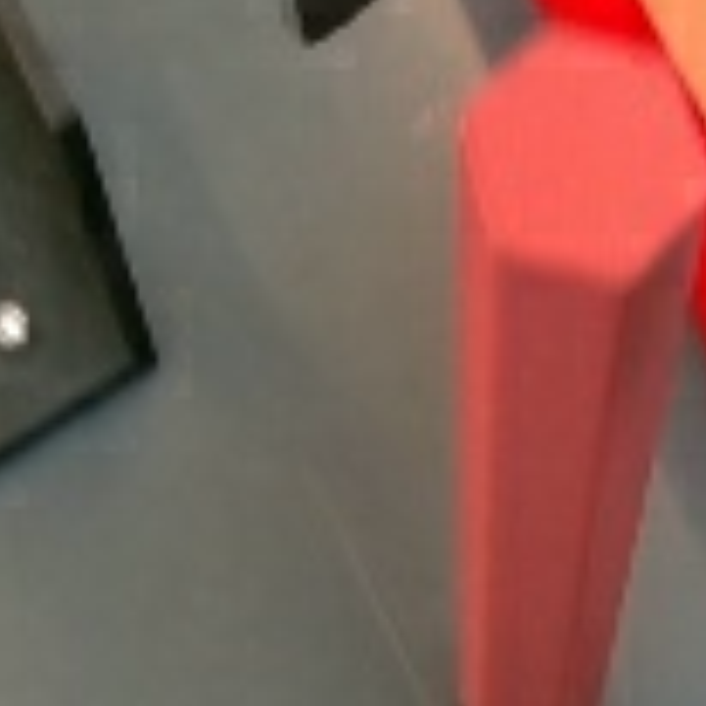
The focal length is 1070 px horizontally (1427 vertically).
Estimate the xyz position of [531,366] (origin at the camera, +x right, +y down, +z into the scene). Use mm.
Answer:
(23, 1, 137)

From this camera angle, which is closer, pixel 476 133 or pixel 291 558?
pixel 476 133

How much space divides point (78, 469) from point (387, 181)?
0.11 meters

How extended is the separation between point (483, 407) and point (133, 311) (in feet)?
0.54

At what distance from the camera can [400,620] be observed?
27.1 centimetres

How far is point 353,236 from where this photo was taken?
32.6 cm

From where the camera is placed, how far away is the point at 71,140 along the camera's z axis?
25.5cm

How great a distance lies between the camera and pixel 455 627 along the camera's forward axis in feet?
0.88

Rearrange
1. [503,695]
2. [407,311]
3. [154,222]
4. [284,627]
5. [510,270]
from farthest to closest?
[154,222], [407,311], [284,627], [503,695], [510,270]

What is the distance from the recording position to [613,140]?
0.13m

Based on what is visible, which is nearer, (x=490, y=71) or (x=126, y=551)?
(x=126, y=551)

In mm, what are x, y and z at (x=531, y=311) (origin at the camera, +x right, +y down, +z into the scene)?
(22, -4, 131)

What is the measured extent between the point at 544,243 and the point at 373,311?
0.19 m

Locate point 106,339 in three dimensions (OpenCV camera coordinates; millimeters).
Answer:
(-67, -3, 309)

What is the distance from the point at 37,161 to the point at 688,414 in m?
0.20

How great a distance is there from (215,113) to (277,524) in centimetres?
11.6

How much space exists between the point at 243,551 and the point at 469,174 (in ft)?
0.55

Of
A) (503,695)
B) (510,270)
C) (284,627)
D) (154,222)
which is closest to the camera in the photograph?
(510,270)

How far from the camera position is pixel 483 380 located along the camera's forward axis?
0.15m

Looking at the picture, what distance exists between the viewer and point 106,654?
27.5 cm

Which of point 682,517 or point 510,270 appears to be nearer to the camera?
point 510,270

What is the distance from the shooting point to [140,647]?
0.28 metres

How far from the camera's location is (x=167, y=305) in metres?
0.32
